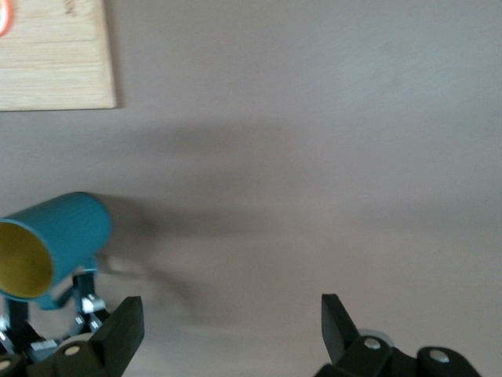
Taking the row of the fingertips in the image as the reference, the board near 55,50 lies above it.
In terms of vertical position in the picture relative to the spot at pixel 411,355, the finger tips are further up.
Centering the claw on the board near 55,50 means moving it 18.9 cm left and 18.3 cm up.
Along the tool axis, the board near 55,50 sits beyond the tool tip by 16.6 cm.
